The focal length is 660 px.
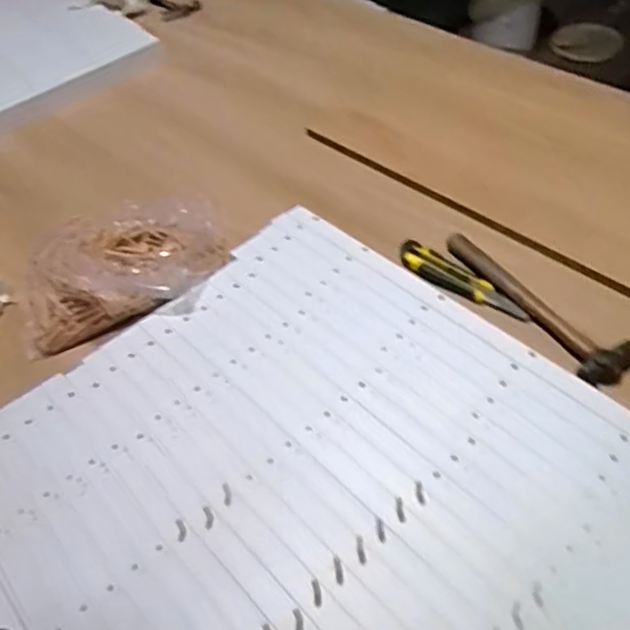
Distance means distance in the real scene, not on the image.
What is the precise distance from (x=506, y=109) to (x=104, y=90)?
0.698m

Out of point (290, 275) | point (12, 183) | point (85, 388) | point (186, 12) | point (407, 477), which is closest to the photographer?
point (407, 477)

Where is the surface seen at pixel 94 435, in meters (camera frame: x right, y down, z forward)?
(-0.229, 0.125, 0.696)

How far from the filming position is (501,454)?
2.074ft

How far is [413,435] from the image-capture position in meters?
0.652

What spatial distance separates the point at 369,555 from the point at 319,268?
1.252 feet

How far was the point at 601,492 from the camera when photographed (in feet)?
1.951

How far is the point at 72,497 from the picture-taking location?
65.7 cm

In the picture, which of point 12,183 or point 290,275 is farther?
point 12,183

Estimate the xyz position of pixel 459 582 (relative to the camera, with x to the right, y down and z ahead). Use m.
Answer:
(0.122, 0.225, 0.551)

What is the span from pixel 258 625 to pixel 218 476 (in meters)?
0.150

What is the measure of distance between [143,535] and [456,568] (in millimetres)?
285

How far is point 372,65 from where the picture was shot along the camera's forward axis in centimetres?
126.8

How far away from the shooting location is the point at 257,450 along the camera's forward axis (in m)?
0.662

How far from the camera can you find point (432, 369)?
0.709m

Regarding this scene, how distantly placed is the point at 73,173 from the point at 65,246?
30.0cm

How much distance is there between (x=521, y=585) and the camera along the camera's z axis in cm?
54.3

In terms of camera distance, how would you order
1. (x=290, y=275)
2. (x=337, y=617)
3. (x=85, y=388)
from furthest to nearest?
(x=290, y=275) > (x=85, y=388) > (x=337, y=617)

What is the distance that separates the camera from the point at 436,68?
1.215 meters

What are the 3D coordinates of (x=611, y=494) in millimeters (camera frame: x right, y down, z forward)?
(270, 163, 594)

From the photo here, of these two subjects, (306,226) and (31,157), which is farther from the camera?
(31,157)

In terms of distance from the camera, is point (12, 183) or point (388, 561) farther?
point (12, 183)

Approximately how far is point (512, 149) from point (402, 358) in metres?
0.447
